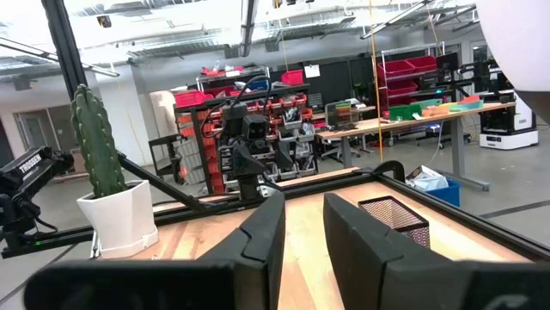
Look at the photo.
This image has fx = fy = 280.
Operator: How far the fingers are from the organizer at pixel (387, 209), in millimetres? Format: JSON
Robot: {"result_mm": 337}
